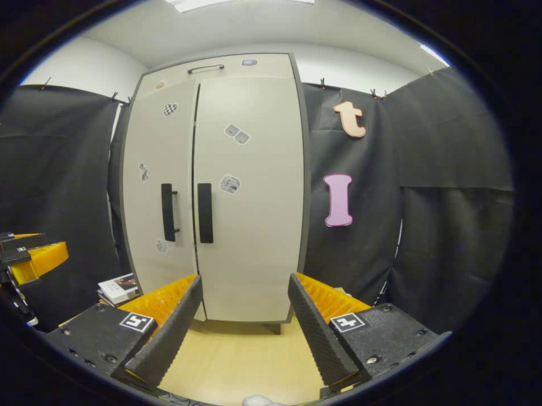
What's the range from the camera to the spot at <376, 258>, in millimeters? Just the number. 868
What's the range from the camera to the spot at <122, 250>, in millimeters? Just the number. 821
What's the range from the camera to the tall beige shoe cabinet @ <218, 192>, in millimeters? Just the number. 335
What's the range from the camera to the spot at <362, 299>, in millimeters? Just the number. 899
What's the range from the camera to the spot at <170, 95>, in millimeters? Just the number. 336
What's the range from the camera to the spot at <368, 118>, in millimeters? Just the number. 832
